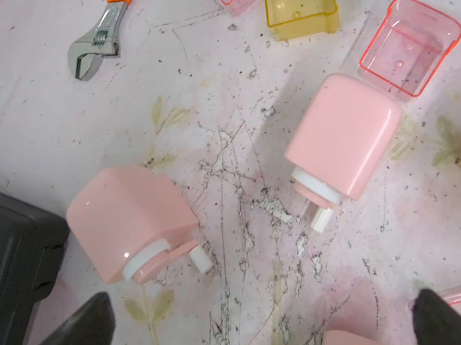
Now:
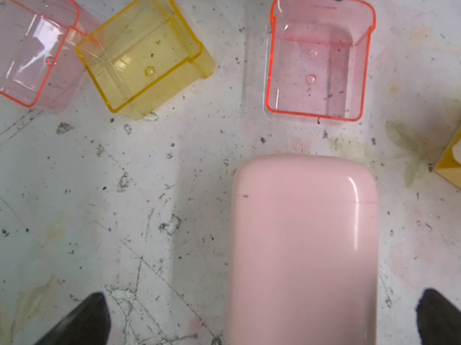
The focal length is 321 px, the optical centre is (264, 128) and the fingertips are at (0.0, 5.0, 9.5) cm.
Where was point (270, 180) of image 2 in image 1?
[343, 86]
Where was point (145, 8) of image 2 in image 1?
out of view
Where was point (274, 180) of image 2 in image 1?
[345, 86]
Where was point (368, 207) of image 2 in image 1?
[389, 124]
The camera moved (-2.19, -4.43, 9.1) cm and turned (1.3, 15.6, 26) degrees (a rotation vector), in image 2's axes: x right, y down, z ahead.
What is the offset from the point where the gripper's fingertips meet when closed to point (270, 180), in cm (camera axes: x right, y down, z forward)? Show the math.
Match in image 1: (343, 86)
Lens distortion: small
Corrected for the turn = (343, 86) rotated by (-1.3, -15.6, -26) degrees = (233, 84)
Shift in y = 84 - 180 = -96 px
Pixels from centre = 84 - 128 = -44 px
Depth = (focal length * move down - pixels from centre * move ahead) / shift = (321 * (-4.43) - (-44) * 9.1) / (-96) = (-1422.03 - (-400.4)) / (-96) = -1021.63 / (-96) = 10.6 cm
Right of the camera = (x - centre x) * depth / focal length = (270 - 264) * 10.6 / 321 = 0.2 cm
Down from the camera = (y - centre y) * depth / focal length = (180 - 128) * 10.6 / 321 = 1.7 cm
From the fingertips = (right, down, depth) - fingertips = (0.2, 1.7, 10.6) - (0.0, 5.0, 9.5) = (0.2, -3.3, 1.1) cm
Is that point where the fingertips would close? no
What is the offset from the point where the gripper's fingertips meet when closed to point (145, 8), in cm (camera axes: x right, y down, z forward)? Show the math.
Match in image 1: out of view, so can't triangulate
Estimated depth ~ 18.5 cm
Right of the camera ~ -6.9 cm
Down from the camera ~ -6.5 cm
From the fingertips = (right, down, depth) - fingertips = (-6.9, -6.5, 18.5) - (0.0, 5.0, 9.5) = (-6.9, -11.5, 9.0) cm
Is that point where the fingertips would close? no
